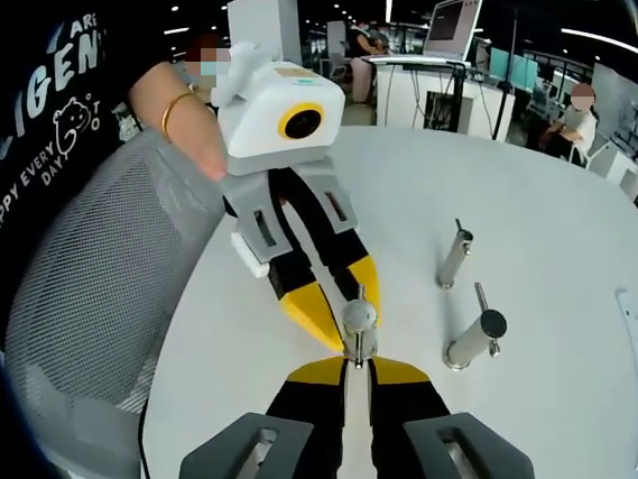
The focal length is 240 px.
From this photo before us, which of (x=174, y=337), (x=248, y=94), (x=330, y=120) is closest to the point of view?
(x=248, y=94)

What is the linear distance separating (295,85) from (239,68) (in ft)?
0.12

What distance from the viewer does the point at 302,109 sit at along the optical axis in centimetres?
11.3

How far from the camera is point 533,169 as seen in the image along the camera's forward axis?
33.4 centimetres

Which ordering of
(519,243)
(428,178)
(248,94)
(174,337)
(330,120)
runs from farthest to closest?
(428,178)
(519,243)
(174,337)
(330,120)
(248,94)

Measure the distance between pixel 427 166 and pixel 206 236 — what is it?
354mm

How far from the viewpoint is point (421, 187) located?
0.31m

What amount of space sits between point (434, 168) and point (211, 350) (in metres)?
0.39

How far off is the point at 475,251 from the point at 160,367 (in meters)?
0.35

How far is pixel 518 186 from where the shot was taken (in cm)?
29.3

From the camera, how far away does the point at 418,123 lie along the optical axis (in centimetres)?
165.7

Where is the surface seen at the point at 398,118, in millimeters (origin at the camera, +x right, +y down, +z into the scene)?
(615, -994, 1667)

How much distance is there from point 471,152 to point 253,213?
1.472 ft

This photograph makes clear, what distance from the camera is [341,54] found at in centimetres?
358.5

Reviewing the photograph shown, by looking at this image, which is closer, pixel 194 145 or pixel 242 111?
pixel 242 111

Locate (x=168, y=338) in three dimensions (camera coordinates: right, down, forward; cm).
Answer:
(-15.7, 9.6, 19.2)

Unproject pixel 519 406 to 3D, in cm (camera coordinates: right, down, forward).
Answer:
(15.6, 13.4, 10.0)

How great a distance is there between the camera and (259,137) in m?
0.12

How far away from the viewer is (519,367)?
0.406 feet

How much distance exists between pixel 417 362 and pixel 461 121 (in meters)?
2.27

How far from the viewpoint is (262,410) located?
0.14m

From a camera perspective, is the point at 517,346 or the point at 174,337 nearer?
the point at 517,346
